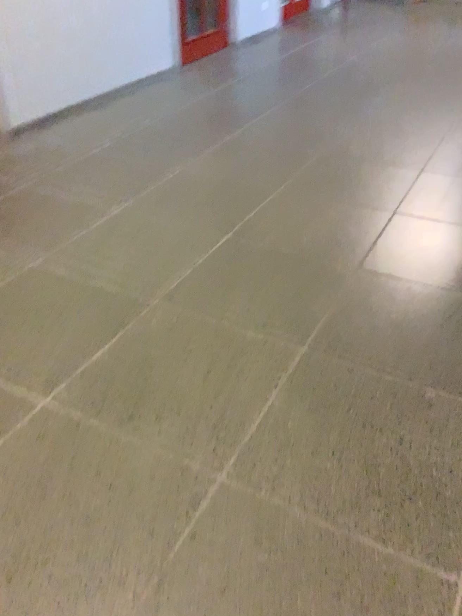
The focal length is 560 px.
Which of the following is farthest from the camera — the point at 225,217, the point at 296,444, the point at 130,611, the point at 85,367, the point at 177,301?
the point at 225,217

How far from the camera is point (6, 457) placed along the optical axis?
68.5 inches

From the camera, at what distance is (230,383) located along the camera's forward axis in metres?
2.02

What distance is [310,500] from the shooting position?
1.62 m

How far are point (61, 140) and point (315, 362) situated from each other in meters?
2.91

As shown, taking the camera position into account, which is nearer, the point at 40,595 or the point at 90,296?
the point at 40,595

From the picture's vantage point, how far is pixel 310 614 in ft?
4.44

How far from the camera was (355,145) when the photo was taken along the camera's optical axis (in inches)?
160

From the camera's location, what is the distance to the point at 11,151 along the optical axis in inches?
154

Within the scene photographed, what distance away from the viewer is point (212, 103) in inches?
194

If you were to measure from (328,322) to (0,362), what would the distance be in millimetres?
1288

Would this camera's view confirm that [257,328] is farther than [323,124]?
No

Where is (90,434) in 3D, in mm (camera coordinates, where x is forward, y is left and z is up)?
(1819, 454, -408)

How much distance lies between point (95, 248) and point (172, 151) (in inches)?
55.9

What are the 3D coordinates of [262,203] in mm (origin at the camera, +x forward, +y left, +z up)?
(3244, -181, 598)

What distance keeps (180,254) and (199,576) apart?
1647 millimetres

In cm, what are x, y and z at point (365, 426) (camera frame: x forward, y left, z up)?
(186, -44, -39)

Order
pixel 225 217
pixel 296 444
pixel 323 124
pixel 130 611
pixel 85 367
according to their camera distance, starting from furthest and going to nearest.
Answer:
pixel 323 124
pixel 225 217
pixel 85 367
pixel 296 444
pixel 130 611

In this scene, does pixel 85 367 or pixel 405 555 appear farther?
pixel 85 367

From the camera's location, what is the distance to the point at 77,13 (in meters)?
4.43

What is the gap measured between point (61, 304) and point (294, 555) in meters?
1.46

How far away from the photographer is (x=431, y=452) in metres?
1.77

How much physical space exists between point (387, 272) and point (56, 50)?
3.21 m
